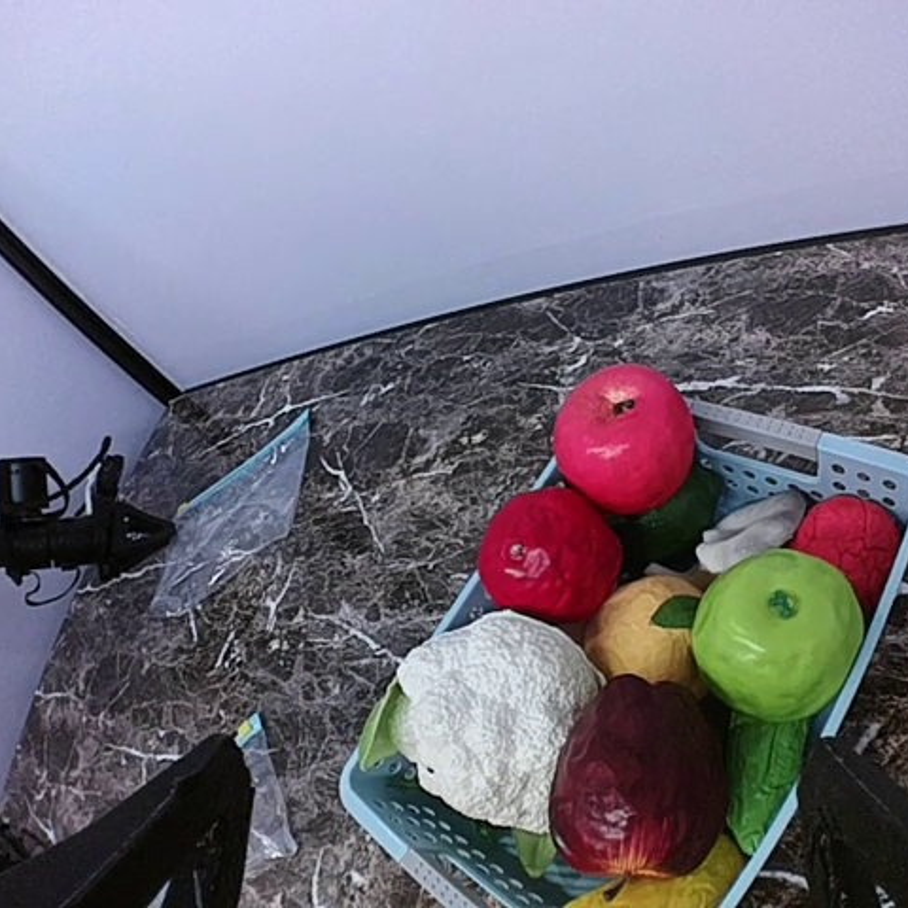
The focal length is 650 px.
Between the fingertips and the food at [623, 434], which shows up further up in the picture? the food at [623, 434]
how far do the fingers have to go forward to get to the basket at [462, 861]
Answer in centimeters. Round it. 11 centimeters
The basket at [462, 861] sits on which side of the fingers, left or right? left
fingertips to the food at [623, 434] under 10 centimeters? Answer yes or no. no
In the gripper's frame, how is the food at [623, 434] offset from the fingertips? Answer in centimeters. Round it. right by 5 centimeters / down by 4 centimeters / forward by 23 centimeters
